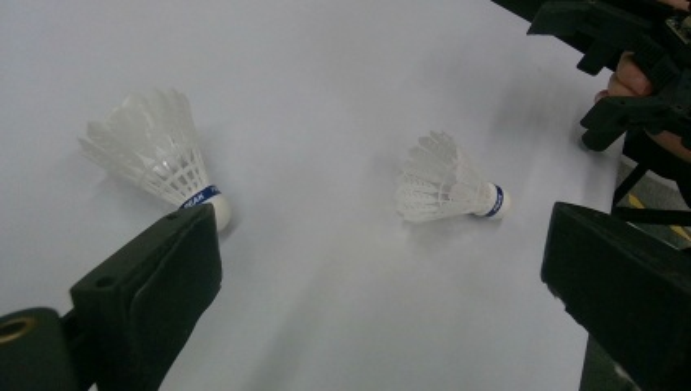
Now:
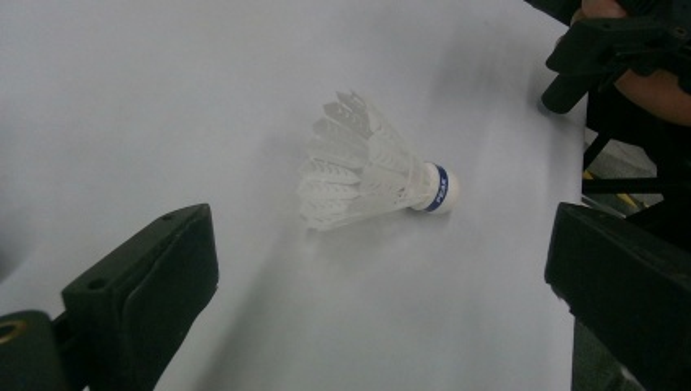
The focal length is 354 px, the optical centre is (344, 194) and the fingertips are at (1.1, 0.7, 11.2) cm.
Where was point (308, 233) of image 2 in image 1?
[403, 224]
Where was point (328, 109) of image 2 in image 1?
[421, 141]
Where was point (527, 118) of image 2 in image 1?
[568, 152]
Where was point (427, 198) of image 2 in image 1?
[487, 207]
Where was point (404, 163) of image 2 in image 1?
[474, 181]
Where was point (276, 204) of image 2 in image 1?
[381, 203]
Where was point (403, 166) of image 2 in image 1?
[473, 184]
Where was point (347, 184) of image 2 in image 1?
[429, 193]
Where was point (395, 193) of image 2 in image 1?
[464, 202]
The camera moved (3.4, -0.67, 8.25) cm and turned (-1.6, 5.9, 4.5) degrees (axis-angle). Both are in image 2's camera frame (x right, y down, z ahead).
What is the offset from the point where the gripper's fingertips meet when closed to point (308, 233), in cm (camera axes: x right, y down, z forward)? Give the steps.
Same point in image 1: (403, 224)
Lens distortion: small
Without the rotation = (403, 224) rotated by (1.6, -5.9, -4.5) degrees = (368, 211)
Disparity in x = 368 - 308 = 60 px
Pixels from centre = 368 - 344 = 24 px
Depth = (focal length * move right - pixels from centre * move ahead) / disparity = (354 * 3.4 - 24 * 8.25) / 60 = (1203.6 - 198) / 60 = 1005.6 / 60 = 16.8 cm
Right of the camera = (x - centre x) * depth / focal length = (308 - 344) * 16.8 / 354 = -1.7 cm
Down from the camera = (y - centre y) * depth / focal length = (233 - 194) * 16.8 / 354 = 1.9 cm
Offset = (right, down, depth) - fingertips = (-1.7, 1.9, 16.8) - (1.1, 0.7, 11.2) = (-2.8, 1.2, 5.6) cm
Between the fingers? no
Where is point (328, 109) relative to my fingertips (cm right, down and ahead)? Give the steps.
Same point in image 1: (421, 141)
Lens distortion: small
Without the rotation = (421, 141) rotated by (1.6, -5.9, -4.5) degrees = (379, 127)
Disparity in x = 379 - 328 = 51 px
Pixels from centre = 379 - 344 = 35 px
Depth = (focal length * move right - pixels from centre * move ahead) / disparity = (354 * 3.4 - 35 * 8.25) / 51 = (1203.6 - 288.75) / 51 = 914.85 / 51 = 17.9 cm
Right of the camera = (x - centre x) * depth / focal length = (328 - 344) * 17.9 / 354 = -0.8 cm
Down from the camera = (y - centre y) * depth / focal length = (109 - 194) * 17.9 / 354 = -4.3 cm
Offset = (right, down, depth) - fingertips = (-0.8, -4.3, 17.9) - (1.1, 0.7, 11.2) = (-1.9, -5.0, 6.7) cm
Between the fingers? no
